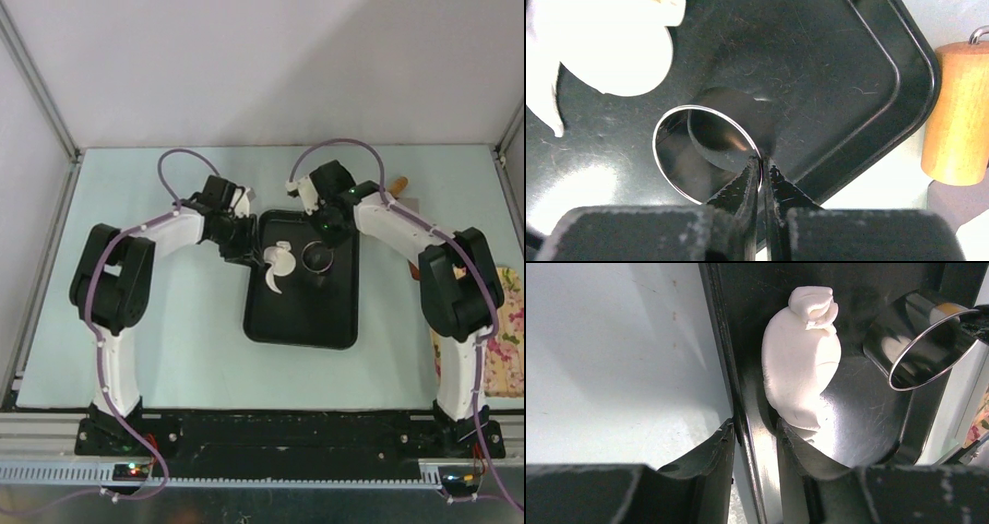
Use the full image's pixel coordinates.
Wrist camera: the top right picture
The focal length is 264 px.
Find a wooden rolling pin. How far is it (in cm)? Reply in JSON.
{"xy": [968, 108], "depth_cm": 16.2}
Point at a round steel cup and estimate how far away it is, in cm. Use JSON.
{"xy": [705, 151], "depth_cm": 18.3}
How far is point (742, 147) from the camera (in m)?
0.180
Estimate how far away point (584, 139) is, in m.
0.189
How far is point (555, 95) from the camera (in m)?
0.174
